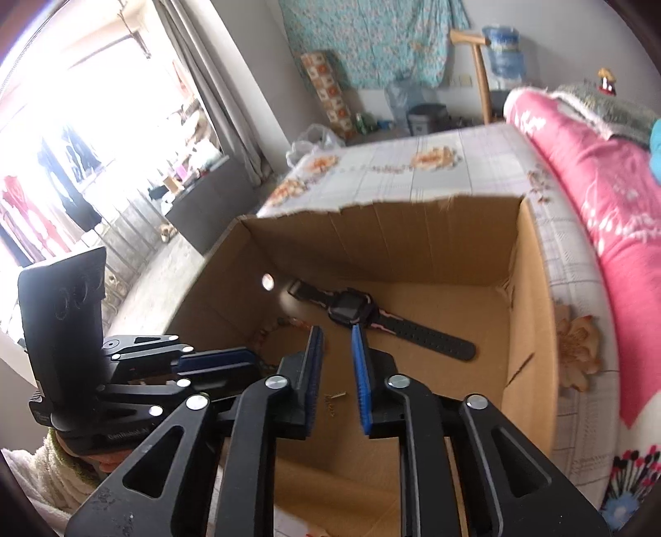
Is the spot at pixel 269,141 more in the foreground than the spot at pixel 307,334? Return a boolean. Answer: False
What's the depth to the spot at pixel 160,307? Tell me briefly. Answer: It's 1.37 m away.
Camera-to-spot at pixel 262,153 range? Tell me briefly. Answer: About 1.78 m.
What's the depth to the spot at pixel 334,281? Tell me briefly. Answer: Around 0.31 m.
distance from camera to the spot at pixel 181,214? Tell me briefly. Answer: Close to 1.30 m.
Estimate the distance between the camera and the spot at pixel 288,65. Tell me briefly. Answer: That's 1.45 m.
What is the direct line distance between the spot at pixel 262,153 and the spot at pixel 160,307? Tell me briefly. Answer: ~1.36 m
